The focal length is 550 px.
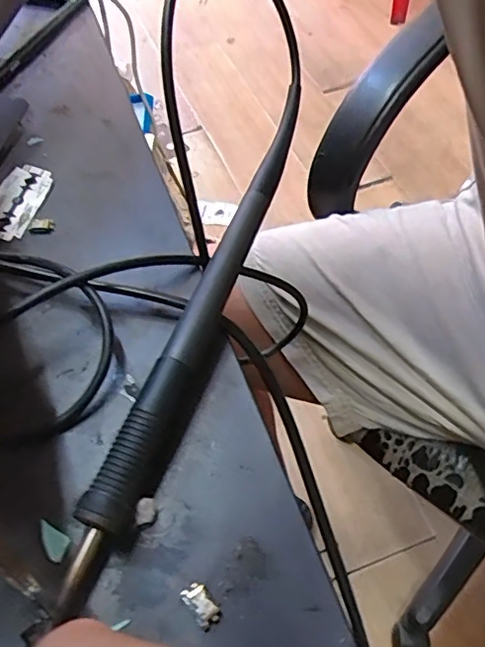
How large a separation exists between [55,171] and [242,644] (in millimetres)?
211

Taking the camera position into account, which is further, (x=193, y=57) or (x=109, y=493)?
(x=193, y=57)

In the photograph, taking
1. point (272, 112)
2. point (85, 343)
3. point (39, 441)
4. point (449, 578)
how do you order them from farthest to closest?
point (272, 112) → point (449, 578) → point (85, 343) → point (39, 441)

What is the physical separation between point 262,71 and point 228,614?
1.740m

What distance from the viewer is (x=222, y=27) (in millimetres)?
1857

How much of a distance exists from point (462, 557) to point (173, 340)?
77.2 cm

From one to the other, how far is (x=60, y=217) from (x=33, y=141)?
0.057 m

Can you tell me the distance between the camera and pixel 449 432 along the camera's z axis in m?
0.461

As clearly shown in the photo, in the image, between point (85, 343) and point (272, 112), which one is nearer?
point (85, 343)

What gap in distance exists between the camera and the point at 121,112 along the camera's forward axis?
286 millimetres

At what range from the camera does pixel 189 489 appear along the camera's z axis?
0.168 meters

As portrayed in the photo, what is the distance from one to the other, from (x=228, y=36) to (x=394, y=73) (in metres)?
1.486

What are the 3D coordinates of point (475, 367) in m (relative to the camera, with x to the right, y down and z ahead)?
(0.177, 0.034, 0.426)

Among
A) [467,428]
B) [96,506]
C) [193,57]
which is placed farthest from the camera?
[193,57]

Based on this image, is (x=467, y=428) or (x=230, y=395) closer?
(x=230, y=395)

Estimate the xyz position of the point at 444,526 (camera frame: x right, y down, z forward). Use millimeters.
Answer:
(332, 338, 912)

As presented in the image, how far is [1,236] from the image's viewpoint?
232 mm

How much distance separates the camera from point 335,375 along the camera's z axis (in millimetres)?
493

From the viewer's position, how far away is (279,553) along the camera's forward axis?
0.157 meters

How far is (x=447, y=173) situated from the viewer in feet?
4.720

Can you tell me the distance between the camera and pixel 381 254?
18.84 inches

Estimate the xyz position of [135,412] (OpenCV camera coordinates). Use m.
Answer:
(-0.033, 0.028, 0.168)

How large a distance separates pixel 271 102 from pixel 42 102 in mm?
1432
